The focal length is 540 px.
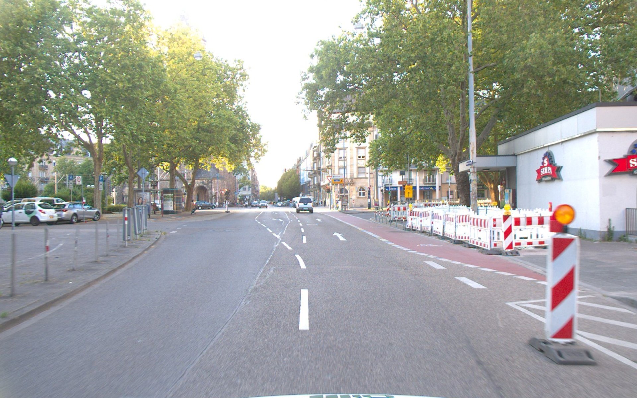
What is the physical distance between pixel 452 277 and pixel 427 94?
1565cm

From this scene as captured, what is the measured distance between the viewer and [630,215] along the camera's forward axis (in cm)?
1790

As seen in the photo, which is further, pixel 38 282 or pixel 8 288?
pixel 38 282

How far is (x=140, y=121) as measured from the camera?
41.4 metres

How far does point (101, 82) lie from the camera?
36.9 m

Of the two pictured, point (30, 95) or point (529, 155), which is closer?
point (529, 155)

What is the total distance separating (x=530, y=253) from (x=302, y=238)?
8.79 metres

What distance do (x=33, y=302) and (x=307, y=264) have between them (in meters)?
6.62

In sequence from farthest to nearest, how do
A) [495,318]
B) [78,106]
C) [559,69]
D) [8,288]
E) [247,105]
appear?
[247,105] → [78,106] → [559,69] → [8,288] → [495,318]

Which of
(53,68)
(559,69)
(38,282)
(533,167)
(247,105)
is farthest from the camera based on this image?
(247,105)

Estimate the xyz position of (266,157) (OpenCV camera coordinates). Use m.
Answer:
(-8.30, -5.41, 78.10)

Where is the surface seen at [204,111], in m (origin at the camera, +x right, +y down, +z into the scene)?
(-13.76, -9.26, 61.94)

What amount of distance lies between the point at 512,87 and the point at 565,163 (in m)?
7.94

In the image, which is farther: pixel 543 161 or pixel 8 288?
pixel 543 161

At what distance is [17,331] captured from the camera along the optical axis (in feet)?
21.6

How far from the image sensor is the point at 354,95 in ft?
123

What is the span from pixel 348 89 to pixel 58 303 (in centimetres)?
2841

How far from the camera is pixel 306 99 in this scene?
38.5 meters

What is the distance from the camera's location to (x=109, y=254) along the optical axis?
14.1 m

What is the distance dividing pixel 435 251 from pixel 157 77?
31.6 m

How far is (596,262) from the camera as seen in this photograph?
13.5 m

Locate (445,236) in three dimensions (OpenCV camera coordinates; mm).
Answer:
(5088, 1607, 22374)

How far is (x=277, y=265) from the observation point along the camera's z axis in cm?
1285
